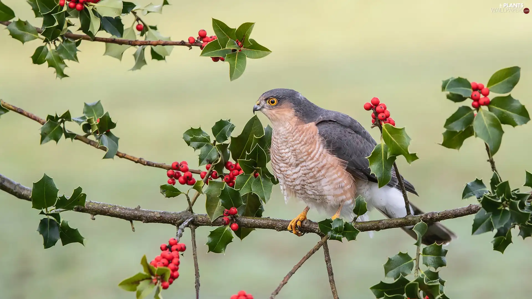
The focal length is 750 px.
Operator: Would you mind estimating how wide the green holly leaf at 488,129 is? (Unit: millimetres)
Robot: About 34 millimetres
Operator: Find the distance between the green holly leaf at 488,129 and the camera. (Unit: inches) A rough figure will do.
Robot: About 37 inches
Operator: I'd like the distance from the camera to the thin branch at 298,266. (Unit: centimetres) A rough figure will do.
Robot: About 105 centimetres
